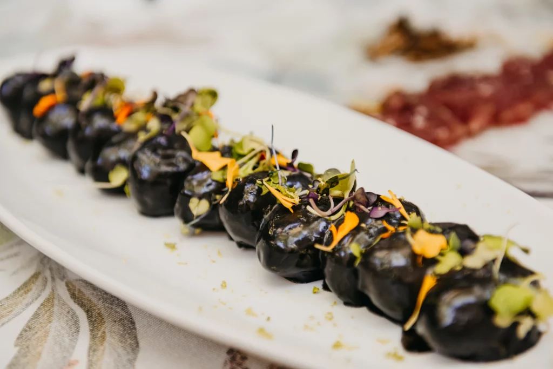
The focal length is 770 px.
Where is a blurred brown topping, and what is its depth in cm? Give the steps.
Pixel: (416, 44)
Edges: (368, 47), (475, 44)
Apparent size = sqrt((475 - 368)**2 + (47 - 44)**2) = 107 px
True size ~ 8.4 cm
Depth = focal length * true size / apparent size = 770 * 8.4 / 107 = 60.4 cm
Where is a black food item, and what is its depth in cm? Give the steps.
Pixel: (468, 322)
Edges: (424, 301), (526, 349)
Apparent size = sqrt((526 - 424)**2 + (349 - 301)**2) = 113 px
True size ~ 3.5 cm
Depth = focal length * true size / apparent size = 770 * 3.5 / 113 = 23.8 cm
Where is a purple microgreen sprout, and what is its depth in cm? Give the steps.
Pixel: (275, 154)
Edges: (271, 124), (280, 185)
Apparent size = sqrt((280 - 271)**2 + (185 - 124)**2) = 62 px
True size ~ 2.5 cm
Depth = focal length * true size / apparent size = 770 * 2.5 / 62 = 31.0 cm
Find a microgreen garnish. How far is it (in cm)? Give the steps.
Pixel: (490, 251)
Edges: (463, 260), (516, 243)
Apparent size = sqrt((516 - 463)**2 + (260 - 243)**2) = 56 px
True size ~ 1.8 cm
Depth = focal length * true size / apparent size = 770 * 1.8 / 56 = 24.8 cm
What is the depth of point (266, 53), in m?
0.63
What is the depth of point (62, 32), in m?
0.66
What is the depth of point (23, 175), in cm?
37.2
